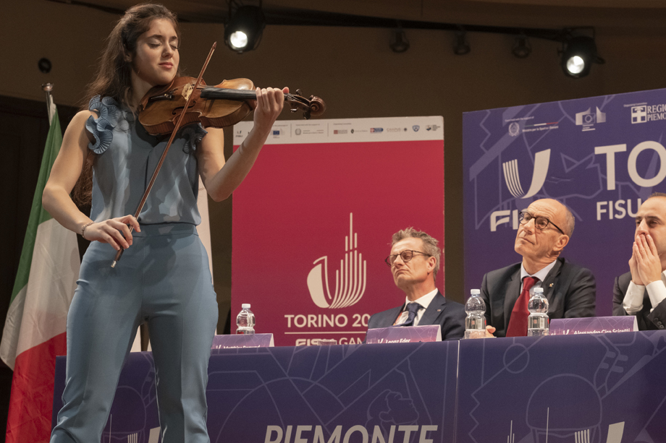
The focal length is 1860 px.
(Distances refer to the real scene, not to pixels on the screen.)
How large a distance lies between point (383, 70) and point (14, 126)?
9.23 ft

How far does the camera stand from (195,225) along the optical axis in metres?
3.98

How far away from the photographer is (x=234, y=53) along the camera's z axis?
496 inches

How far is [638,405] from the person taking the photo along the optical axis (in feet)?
15.3

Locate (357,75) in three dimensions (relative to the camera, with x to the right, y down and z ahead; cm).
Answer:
(17, -102, 1302)

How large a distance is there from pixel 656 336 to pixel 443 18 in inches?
325

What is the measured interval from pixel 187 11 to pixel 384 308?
450 centimetres

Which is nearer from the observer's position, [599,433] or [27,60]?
[599,433]

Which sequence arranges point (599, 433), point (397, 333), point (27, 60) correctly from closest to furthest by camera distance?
1. point (599, 433)
2. point (397, 333)
3. point (27, 60)

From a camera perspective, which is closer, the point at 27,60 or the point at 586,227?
the point at 586,227

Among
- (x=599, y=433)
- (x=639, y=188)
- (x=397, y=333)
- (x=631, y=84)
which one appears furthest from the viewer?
(x=631, y=84)

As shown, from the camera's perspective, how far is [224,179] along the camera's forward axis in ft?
12.6

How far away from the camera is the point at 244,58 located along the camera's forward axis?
12652 mm

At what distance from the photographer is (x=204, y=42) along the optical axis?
12498 millimetres

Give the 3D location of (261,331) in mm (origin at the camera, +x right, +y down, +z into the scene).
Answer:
(-330, 509, 8624)

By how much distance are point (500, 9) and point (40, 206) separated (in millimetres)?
4241

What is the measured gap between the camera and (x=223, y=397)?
19.0 feet

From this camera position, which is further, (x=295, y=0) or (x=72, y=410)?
(x=295, y=0)

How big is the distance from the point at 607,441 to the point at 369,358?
97cm

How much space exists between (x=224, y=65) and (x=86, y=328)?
9.02 meters

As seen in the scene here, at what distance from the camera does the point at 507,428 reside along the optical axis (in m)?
4.96

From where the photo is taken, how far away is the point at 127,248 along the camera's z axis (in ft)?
12.2

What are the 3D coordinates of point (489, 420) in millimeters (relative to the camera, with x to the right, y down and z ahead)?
(421, 539, 5017)
